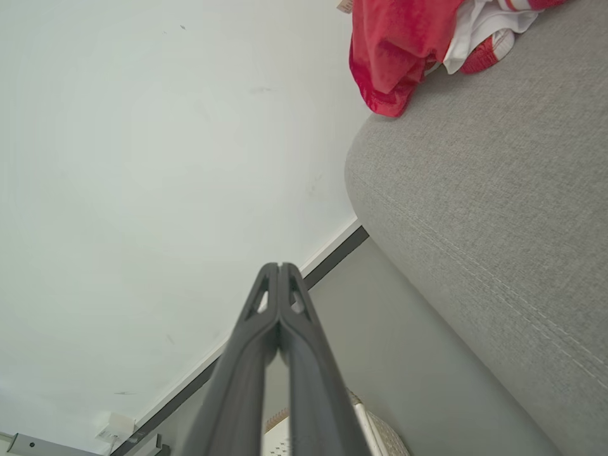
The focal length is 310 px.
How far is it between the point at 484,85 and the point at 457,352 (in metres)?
0.411

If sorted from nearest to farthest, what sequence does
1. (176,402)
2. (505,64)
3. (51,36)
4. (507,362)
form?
(507,362) → (505,64) → (51,36) → (176,402)

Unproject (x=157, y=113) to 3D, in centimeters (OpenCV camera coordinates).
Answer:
(-27.8, -21.7, 57.9)

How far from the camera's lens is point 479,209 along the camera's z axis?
0.227 metres

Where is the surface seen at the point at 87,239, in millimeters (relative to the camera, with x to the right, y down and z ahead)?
(-481, 23, 646)

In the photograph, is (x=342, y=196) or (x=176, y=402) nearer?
(x=342, y=196)

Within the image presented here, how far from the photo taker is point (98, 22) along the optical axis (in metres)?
0.499

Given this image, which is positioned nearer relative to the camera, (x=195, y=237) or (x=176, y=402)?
(x=195, y=237)

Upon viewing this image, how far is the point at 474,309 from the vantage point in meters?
0.227

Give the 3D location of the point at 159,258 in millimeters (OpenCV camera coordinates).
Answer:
(-345, 71, 709)

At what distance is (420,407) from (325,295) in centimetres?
36.5

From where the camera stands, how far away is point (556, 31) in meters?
0.239

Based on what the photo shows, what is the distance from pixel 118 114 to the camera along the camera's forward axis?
0.563 meters

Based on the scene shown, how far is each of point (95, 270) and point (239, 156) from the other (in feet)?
1.412

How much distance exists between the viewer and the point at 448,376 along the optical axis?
490 millimetres

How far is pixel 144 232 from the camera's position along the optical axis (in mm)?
672

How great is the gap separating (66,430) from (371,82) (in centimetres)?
130.7

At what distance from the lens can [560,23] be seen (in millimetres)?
239

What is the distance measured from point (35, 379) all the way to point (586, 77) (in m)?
1.219

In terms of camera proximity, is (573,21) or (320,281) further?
(320,281)

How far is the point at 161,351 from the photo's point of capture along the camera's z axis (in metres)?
0.833

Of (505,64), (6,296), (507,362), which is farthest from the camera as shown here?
(6,296)

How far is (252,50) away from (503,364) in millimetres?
601
